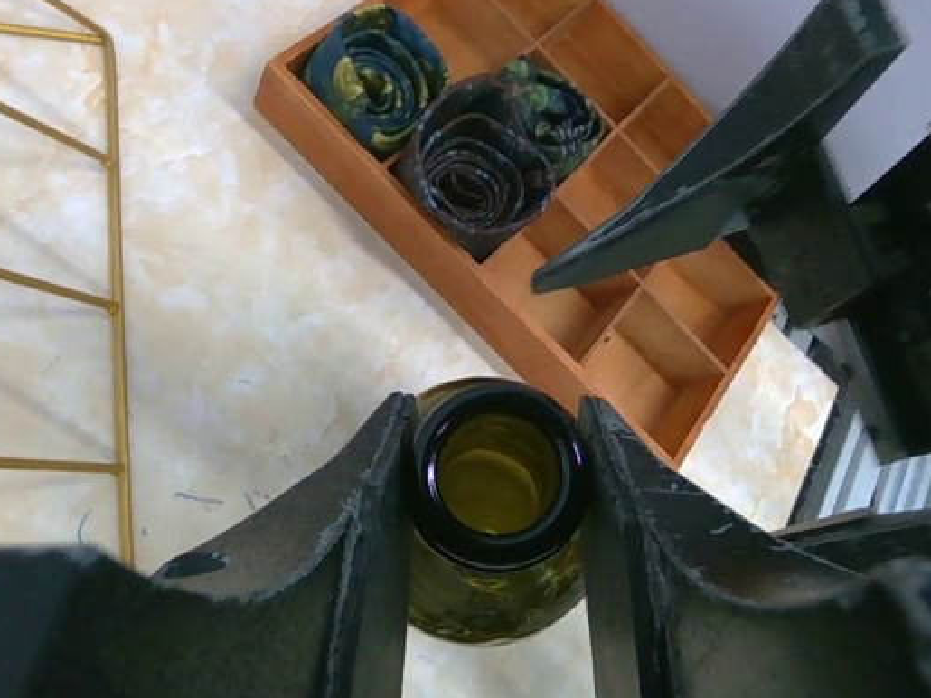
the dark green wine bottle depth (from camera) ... 12 cm
